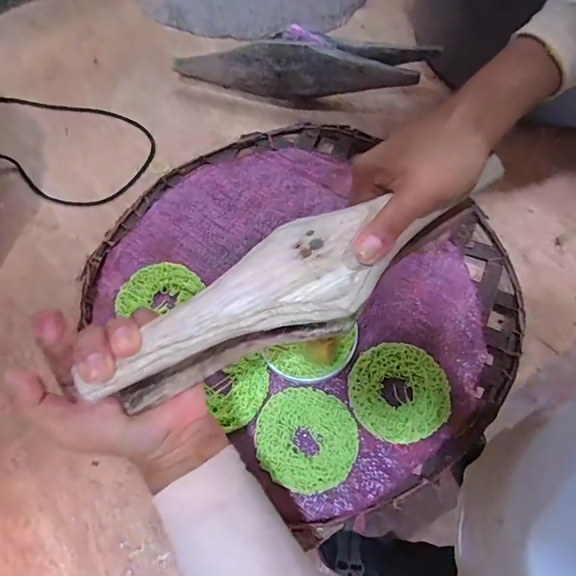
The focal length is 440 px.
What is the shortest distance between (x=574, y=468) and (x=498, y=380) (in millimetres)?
126

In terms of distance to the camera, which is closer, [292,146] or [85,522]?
[85,522]

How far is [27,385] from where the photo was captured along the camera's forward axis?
0.814ft

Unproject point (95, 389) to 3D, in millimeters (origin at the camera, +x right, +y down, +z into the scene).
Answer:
(-99, 52, 229)

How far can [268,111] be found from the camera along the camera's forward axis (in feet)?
1.696

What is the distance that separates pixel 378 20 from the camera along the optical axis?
1.912 feet

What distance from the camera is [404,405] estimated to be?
14.34 inches

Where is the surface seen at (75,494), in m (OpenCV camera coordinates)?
(-0.167, 0.163, 0.349)

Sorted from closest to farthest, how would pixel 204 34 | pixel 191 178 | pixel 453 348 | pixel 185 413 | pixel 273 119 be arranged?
pixel 185 413, pixel 453 348, pixel 191 178, pixel 273 119, pixel 204 34

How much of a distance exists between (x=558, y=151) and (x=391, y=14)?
282mm

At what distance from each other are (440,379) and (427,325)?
1.98 inches

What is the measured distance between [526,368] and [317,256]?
9.99 inches

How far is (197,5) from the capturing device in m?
0.588

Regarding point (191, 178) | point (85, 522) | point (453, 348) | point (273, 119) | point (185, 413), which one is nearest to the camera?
point (185, 413)

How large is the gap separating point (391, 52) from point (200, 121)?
219 mm

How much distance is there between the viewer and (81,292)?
0.414m

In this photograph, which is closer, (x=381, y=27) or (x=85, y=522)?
(x=85, y=522)

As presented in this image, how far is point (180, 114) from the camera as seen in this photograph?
0.516 meters

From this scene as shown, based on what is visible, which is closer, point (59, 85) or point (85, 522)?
point (85, 522)

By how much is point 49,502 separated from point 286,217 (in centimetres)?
31.9

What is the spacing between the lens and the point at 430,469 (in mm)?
348

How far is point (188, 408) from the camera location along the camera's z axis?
0.941 feet

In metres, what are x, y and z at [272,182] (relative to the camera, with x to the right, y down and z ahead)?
(-0.016, -0.110, 0.462)
